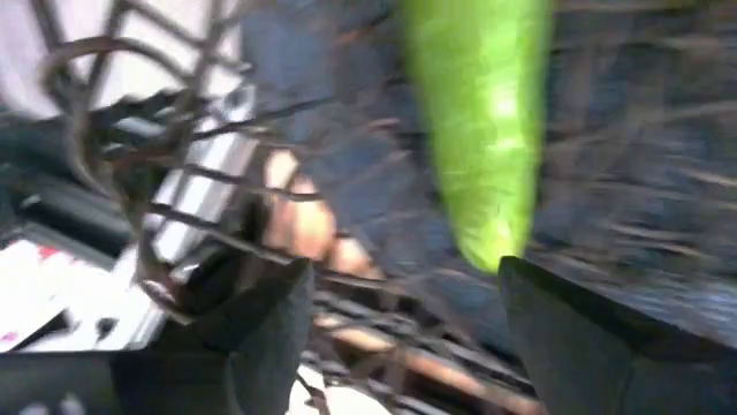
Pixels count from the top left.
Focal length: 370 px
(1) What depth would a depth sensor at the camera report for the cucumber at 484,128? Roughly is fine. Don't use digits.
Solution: One hundred thirty-seven millimetres.
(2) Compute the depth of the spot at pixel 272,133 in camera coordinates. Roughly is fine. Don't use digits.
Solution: One hundred ninety-nine millimetres.
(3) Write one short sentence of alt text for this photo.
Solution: A blurry close-up of a long green object over dark wire mesh, with two dark gripper fingers at the bottom.
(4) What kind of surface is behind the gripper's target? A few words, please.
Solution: dark wire mesh
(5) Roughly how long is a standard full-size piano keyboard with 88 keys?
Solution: About 1.2 metres
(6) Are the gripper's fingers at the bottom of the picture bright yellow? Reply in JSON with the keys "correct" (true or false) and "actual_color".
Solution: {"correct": false, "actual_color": "dark grey or black"}
